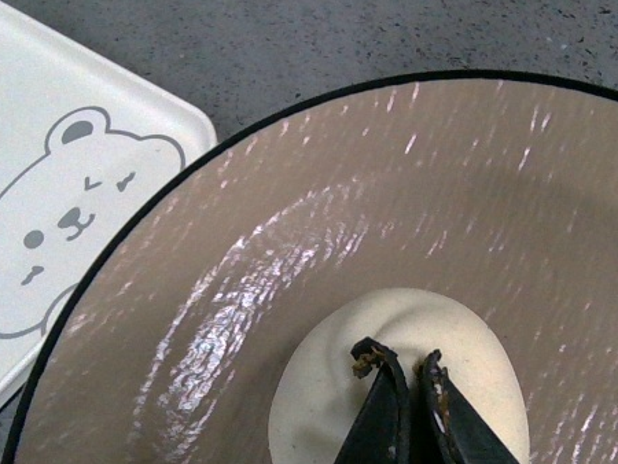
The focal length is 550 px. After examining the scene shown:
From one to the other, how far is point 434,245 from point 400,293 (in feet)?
0.220

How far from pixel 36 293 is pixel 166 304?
10.1 cm

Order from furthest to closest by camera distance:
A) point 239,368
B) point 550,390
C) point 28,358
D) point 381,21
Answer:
point 381,21
point 28,358
point 239,368
point 550,390

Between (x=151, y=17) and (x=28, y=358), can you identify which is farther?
(x=151, y=17)

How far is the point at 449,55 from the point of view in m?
0.255

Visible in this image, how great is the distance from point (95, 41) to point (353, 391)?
1.013 feet

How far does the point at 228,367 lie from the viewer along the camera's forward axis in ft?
0.564

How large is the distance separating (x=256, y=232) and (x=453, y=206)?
0.065 metres

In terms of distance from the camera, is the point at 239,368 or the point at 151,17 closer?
the point at 239,368

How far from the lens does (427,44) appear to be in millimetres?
262

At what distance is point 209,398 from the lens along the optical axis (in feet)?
0.550

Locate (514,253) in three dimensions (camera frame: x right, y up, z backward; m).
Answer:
(0.063, -0.007, -0.165)

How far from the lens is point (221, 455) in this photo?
0.160m

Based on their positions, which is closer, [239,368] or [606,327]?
[606,327]

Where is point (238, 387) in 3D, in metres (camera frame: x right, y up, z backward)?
(-0.022, -0.048, -0.169)

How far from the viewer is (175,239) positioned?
0.179 metres

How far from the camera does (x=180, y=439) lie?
0.527ft

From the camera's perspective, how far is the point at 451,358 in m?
0.099

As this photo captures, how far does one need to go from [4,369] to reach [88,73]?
0.558 ft

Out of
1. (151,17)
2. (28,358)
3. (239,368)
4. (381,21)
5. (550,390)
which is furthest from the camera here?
(151,17)

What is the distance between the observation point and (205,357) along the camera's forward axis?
0.172 m

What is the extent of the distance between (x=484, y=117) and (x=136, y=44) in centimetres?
22.8

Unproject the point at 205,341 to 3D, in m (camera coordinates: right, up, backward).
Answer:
(-0.032, -0.034, -0.174)
